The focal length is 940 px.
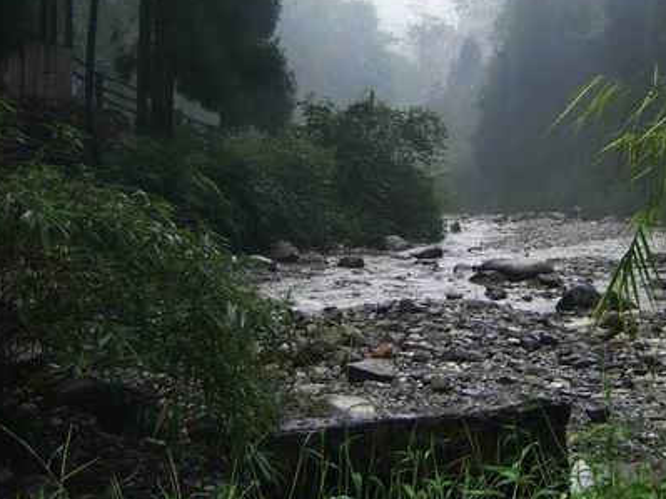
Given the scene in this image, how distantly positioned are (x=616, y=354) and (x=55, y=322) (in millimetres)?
3761

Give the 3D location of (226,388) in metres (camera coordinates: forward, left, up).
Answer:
(3.41, 0.37, -0.48)

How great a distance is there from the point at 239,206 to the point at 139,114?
2.80 metres

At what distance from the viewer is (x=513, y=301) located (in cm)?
871

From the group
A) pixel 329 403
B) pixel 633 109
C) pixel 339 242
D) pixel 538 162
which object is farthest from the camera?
pixel 538 162

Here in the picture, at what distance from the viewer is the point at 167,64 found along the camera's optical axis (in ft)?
48.7

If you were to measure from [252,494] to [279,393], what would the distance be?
77 centimetres

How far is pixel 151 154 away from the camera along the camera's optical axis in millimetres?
12234

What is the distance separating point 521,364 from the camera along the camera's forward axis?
5713mm

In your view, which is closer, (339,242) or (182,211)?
(182,211)

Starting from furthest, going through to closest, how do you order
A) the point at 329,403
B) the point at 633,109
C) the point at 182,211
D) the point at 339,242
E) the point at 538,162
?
the point at 538,162 > the point at 339,242 > the point at 182,211 > the point at 329,403 > the point at 633,109

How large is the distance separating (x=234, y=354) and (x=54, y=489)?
2.54 feet

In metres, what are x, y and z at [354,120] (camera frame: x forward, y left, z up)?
(18.62, -0.43, 2.55)

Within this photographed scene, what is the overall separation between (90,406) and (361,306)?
4.27 m

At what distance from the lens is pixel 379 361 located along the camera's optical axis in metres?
5.56

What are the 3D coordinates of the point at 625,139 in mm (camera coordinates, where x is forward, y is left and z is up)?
(2905, -923, 346)

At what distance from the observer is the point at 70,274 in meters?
3.56

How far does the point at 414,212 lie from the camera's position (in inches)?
712

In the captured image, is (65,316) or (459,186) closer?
(65,316)

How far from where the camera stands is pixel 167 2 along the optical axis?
47.9 feet

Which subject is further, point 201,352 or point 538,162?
point 538,162

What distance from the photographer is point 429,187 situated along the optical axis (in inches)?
743

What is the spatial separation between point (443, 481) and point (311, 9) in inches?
2826
